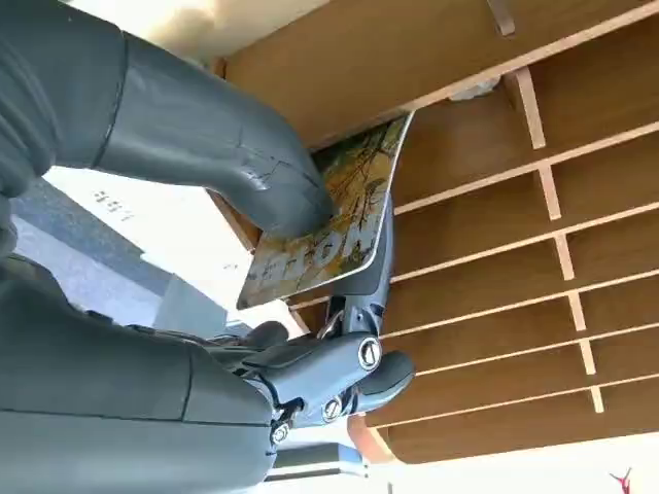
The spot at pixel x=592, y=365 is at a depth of 0.194 m.
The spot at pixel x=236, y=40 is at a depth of 0.179 m.
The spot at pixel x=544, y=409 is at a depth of 0.222 m.
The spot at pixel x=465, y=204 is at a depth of 0.157 m.
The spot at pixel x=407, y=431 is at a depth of 0.243 m.
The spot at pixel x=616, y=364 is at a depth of 0.196 m.
